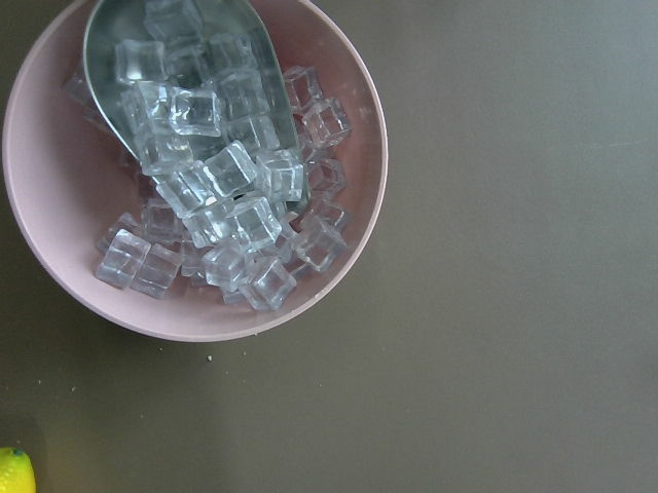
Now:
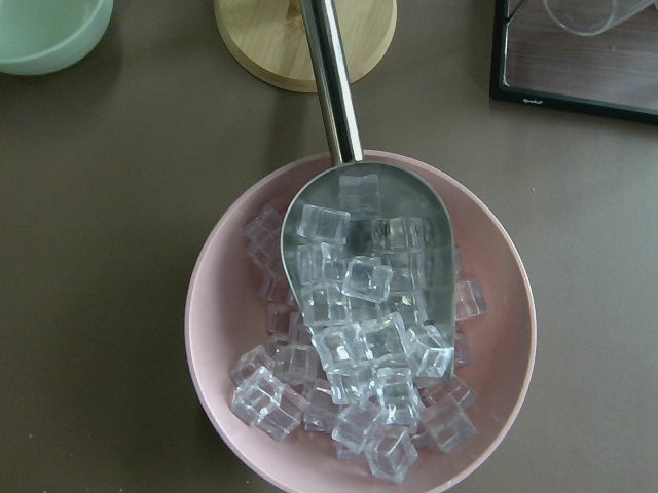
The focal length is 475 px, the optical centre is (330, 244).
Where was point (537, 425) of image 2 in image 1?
[439, 240]
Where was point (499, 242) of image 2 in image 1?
[335, 44]
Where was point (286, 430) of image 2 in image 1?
[164, 287]
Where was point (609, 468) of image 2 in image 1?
[516, 267]
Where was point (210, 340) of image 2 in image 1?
[56, 213]
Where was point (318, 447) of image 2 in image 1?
[206, 298]
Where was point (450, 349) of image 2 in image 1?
[297, 167]
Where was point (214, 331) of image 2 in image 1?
[61, 203]
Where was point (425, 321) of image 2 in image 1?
[276, 147]
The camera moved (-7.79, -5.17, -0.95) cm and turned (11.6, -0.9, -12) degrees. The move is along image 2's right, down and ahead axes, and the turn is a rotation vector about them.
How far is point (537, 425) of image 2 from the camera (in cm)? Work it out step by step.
In image 1: (439, 240)
Lens distortion: small
Corrected for the turn = (439, 240) rotated by (-11.6, 0.9, 12) degrees = (438, 361)
Disparity in x = 438 - 537 = -99 px
Pixels from centre = 438 - 330 = 108 px
Depth = (focal length * move right - pixels from centre * move ahead) / disparity = (475 * (-7.79) - 108 * (-0.95)) / (-99) = (-3700.25 - (-102.6)) / (-99) = -3597.65 / (-99) = 36.3 cm
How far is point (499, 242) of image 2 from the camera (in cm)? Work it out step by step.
In image 1: (335, 44)
Lens distortion: small
Corrected for the turn = (335, 44) rotated by (-11.6, 0.9, 12) degrees = (371, 155)
Disparity in x = 371 - 499 = -128 px
Pixels from centre = 371 - 330 = 41 px
Depth = (focal length * move right - pixels from centre * move ahead) / disparity = (475 * (-7.79) - 41 * (-0.95)) / (-128) = (-3700.25 - (-38.95)) / (-128) = -3661.3 / (-128) = 28.6 cm
